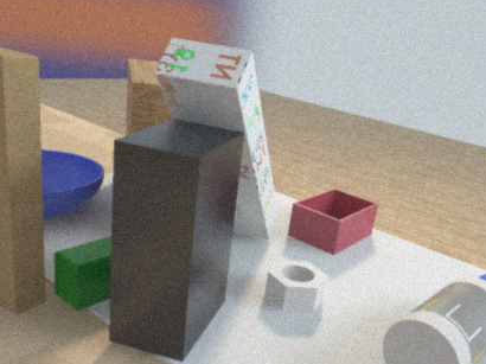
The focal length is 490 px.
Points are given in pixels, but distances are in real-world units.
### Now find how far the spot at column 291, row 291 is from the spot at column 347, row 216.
roughly 19 cm

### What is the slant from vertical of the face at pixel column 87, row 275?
roughly 0 degrees

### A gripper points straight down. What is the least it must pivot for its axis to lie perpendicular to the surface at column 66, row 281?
roughly 90 degrees

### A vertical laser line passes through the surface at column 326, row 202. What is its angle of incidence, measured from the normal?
roughly 89 degrees

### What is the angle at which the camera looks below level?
roughly 18 degrees

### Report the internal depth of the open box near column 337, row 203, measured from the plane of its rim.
roughly 3 cm

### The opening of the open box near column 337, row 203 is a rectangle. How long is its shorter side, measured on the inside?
roughly 5 cm

